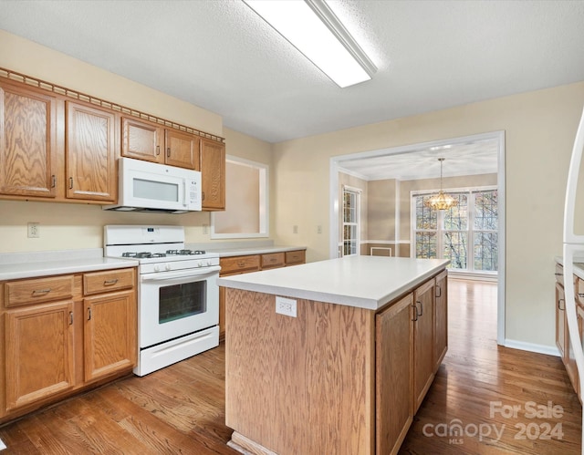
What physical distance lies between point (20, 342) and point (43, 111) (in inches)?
58.9

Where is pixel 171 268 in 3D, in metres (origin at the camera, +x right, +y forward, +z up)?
(-0.99, 2.56, -0.34)

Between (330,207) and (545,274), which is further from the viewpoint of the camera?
(330,207)

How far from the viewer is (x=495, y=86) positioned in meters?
2.82

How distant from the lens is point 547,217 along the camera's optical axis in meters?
2.86

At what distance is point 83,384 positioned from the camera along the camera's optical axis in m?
2.08

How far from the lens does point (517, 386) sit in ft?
7.35

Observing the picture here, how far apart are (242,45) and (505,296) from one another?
10.6 ft

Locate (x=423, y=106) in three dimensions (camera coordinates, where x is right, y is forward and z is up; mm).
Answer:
(1385, 3281, 1274)

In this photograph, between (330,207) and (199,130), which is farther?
(330,207)

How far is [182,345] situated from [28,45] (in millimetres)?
2501

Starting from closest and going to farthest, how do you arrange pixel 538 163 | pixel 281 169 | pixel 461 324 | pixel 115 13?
1. pixel 115 13
2. pixel 538 163
3. pixel 461 324
4. pixel 281 169

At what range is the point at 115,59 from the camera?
2.41m

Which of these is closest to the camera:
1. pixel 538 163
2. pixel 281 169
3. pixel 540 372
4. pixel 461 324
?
pixel 540 372

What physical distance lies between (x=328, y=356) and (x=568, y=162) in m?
2.97

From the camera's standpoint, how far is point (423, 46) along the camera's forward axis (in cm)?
221

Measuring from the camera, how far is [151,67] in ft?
8.22

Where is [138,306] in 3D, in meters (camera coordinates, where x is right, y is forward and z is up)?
(-1.18, 2.40, -0.61)

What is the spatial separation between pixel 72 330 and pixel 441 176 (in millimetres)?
7069

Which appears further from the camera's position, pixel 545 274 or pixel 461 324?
pixel 461 324

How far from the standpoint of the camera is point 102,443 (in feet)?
5.45

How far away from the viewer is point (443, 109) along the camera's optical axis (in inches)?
132

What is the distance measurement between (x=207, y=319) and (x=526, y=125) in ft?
11.5
